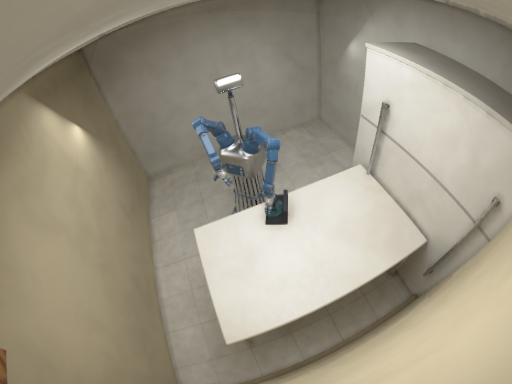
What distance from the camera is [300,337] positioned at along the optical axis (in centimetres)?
181.5

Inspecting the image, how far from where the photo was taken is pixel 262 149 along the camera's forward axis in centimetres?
205.6

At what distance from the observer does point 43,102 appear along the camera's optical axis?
1.153 meters

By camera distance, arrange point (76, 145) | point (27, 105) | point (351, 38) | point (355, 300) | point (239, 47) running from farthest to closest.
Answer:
point (239, 47) → point (351, 38) → point (355, 300) → point (76, 145) → point (27, 105)

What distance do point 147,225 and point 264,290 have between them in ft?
6.680

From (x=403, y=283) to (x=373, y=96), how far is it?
1.856m

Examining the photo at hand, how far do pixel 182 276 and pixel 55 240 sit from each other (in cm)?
156.1

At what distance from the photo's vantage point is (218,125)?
1.872 m

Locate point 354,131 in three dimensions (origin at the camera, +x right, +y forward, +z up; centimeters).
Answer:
(148.3, 318.2, 91.1)

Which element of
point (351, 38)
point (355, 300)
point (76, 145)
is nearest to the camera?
point (76, 145)

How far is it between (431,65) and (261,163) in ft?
5.347

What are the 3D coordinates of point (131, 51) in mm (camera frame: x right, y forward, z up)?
(-1538, 2195, 1736)

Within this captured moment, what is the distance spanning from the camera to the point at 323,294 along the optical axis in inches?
54.76

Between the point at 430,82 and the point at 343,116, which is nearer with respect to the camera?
the point at 430,82

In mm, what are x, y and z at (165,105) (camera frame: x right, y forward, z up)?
(-1259, 2893, 1204)

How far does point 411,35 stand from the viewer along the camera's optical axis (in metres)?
1.497

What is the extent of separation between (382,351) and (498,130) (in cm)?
118.8

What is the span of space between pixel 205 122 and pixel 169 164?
2231 mm

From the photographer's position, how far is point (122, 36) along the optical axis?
2013 millimetres

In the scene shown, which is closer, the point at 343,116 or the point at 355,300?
the point at 355,300

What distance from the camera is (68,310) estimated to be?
90.1 cm

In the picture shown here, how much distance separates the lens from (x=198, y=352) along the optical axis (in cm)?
181.6

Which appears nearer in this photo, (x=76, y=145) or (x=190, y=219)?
(x=76, y=145)
